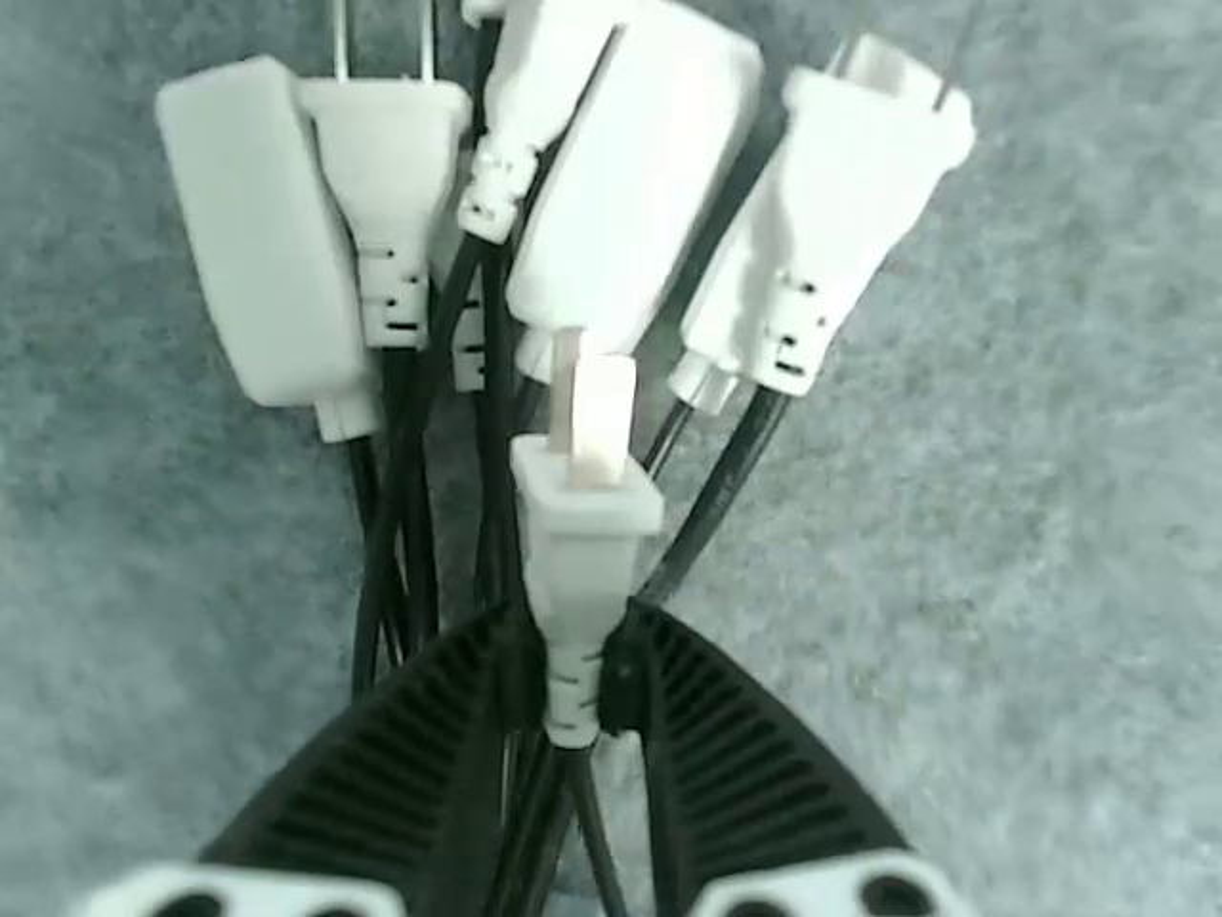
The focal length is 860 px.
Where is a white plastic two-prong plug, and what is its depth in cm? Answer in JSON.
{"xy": [860, 163], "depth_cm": 11.3}
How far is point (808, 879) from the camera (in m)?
0.08
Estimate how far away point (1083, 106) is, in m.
0.14
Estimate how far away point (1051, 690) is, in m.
0.15
